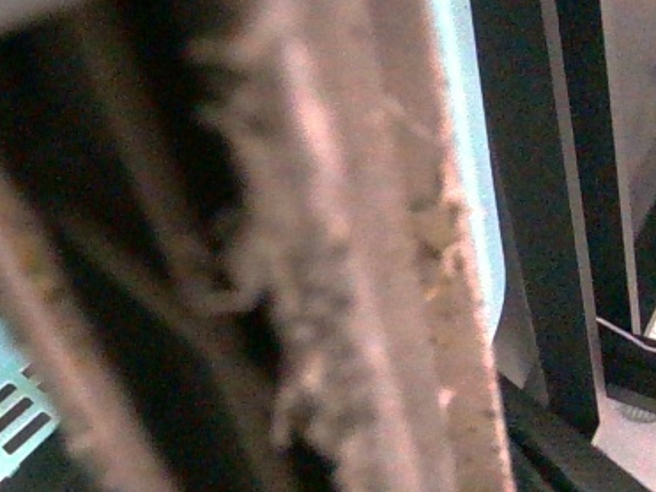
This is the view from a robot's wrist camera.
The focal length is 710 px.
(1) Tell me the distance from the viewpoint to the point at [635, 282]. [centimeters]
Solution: 97.0 cm
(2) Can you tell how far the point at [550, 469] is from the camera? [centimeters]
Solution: 8.1 cm
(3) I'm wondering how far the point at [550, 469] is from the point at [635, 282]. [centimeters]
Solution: 96.3 cm
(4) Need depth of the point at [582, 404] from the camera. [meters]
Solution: 1.009 m
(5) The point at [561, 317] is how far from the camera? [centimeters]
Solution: 88.7 cm
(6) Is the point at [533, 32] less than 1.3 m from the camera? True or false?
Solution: True
